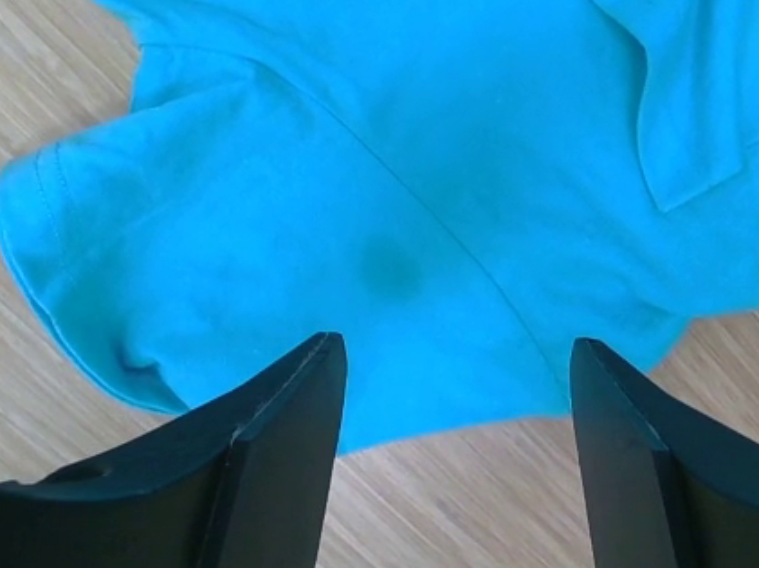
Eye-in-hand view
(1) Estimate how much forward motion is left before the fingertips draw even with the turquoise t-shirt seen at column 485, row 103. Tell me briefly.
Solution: Looks like 0.124 m.
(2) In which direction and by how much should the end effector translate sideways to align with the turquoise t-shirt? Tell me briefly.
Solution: 0.009 m right.
